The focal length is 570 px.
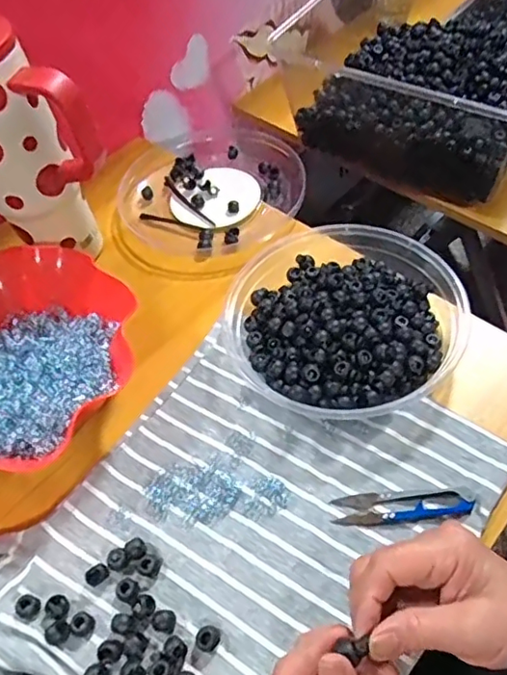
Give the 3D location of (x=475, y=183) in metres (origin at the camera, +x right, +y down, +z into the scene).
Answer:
(0.244, -0.168, 0.605)

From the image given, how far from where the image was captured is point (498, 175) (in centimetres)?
58.8

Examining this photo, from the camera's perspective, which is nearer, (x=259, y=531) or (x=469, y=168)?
(x=259, y=531)

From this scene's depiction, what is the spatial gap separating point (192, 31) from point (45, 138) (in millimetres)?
316

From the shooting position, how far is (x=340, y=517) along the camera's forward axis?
409mm

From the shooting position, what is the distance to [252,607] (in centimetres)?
38.2

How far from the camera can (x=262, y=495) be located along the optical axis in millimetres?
425

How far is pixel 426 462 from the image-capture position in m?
0.424

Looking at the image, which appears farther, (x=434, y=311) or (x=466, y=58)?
(x=466, y=58)

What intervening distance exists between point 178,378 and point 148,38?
43.5 centimetres

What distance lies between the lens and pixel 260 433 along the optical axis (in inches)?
18.12

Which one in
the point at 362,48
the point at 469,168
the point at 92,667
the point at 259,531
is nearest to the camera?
the point at 92,667

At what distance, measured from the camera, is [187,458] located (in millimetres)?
456

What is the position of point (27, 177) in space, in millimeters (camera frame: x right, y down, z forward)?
(-187, -133, 509)

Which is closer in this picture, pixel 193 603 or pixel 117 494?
pixel 193 603

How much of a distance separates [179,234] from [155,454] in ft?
0.829

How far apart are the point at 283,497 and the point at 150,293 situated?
0.262 metres

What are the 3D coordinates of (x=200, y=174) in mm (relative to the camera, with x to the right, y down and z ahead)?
(-58, -183, 666)

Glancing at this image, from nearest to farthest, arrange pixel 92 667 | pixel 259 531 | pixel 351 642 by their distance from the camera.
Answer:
pixel 351 642 → pixel 92 667 → pixel 259 531

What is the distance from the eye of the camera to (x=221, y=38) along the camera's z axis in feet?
2.530

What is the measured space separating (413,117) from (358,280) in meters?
0.246

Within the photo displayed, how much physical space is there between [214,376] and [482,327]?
0.788 feet

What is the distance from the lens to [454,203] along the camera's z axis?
0.649m
